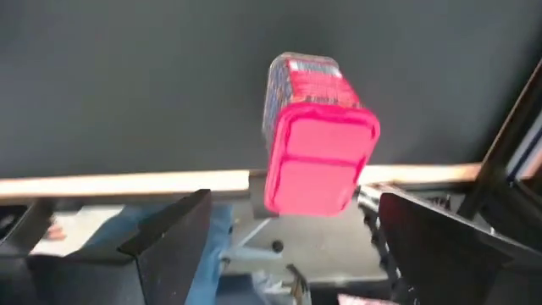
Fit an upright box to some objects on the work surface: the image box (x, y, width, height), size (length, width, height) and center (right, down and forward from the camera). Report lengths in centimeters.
1. pink plastic container: [263, 53, 116, 163], [6.7, 5.1, 8.1], [2.0, -1.7, 16.8] cm

